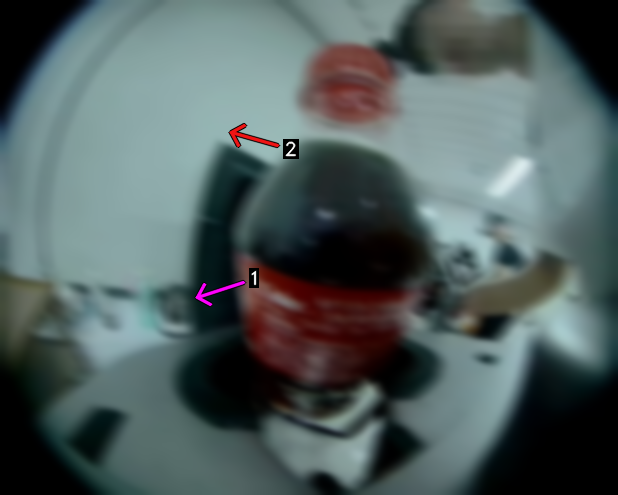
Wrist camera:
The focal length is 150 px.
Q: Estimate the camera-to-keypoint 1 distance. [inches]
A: Roughly 7.5 inches.
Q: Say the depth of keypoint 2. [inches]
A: Roughly 22.8 inches.
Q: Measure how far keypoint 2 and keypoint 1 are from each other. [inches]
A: Roughly 31.8 inches.
